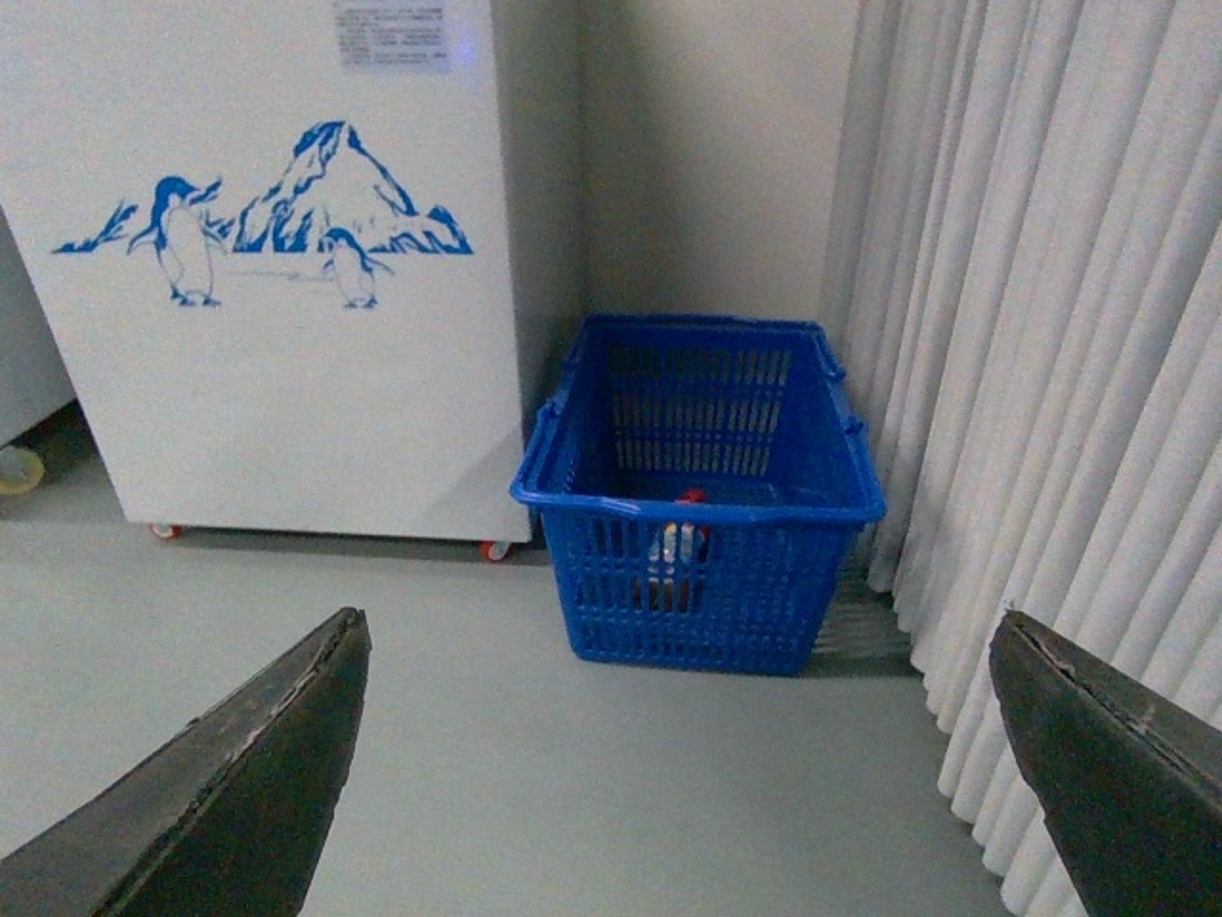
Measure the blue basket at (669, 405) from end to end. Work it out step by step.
Actual size ≈ 33.1 cm
Endpoints: (515, 480), (882, 504)
Size in pixels = √((882 − 515)² + (504 − 480)²) = 368 px
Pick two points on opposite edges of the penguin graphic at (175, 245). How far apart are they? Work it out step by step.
Actual size ≈ 12.8 cm
Endpoints: (172, 298), (180, 178)
Size in pixels = √((180 − 172)² + (298 − 178)²) = 120 px
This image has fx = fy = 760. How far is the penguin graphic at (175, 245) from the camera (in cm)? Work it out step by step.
Depth = focal length × actual size / size in pixels = 760 × 12.8 / 120 = 81.1 cm
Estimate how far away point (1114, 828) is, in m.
0.081
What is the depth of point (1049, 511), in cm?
53.1
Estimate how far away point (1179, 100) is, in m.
0.390
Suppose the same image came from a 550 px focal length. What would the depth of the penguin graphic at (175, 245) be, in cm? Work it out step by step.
Depth = focal length × actual size / size in pixels = 550 × 12.8 / 120 = 58.7 cm
